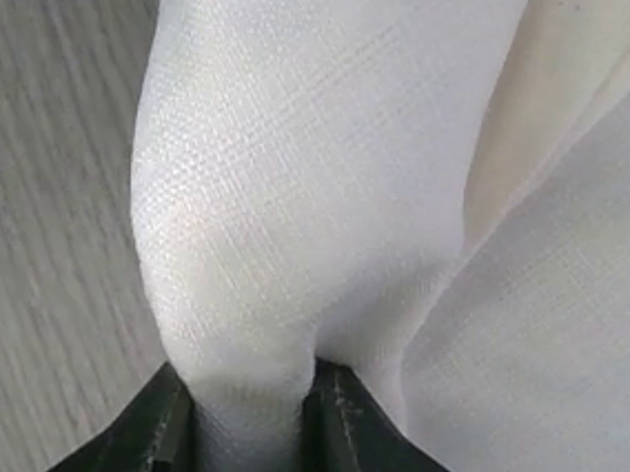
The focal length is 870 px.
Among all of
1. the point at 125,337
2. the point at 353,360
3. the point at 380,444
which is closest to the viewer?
the point at 380,444

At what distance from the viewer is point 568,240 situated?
0.146 meters

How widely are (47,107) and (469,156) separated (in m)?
0.080

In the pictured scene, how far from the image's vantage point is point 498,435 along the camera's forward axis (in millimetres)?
149

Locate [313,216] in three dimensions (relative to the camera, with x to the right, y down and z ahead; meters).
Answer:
(0.000, -0.003, 0.117)

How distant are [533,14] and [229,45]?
0.052 meters

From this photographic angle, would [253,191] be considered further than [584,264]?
No

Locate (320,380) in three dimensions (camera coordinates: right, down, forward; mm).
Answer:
(1, 22, 132)

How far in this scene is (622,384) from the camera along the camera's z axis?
145 mm

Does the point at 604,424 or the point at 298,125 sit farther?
the point at 604,424

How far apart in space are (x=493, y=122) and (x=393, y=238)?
31mm

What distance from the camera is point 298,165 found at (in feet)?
0.382

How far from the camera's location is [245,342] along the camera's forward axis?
12.1 cm

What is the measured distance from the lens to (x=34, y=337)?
164mm

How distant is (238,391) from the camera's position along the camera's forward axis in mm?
124

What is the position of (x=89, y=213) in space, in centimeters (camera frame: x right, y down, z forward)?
(-4.2, -0.4, 16.0)

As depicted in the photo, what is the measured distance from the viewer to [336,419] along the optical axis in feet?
0.373

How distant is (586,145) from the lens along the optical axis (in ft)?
0.471

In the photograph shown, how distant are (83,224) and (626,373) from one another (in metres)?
0.099

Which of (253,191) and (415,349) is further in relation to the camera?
(415,349)

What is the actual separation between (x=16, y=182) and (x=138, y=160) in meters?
0.051

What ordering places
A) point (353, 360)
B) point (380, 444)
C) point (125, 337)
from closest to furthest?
point (380, 444) < point (353, 360) < point (125, 337)

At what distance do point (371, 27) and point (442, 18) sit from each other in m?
0.011
